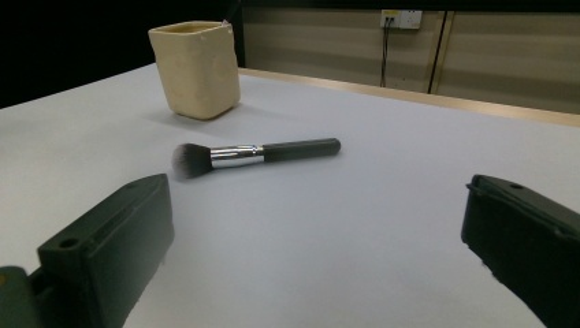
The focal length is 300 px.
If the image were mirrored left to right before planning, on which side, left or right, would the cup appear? right
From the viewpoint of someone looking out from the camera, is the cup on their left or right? left
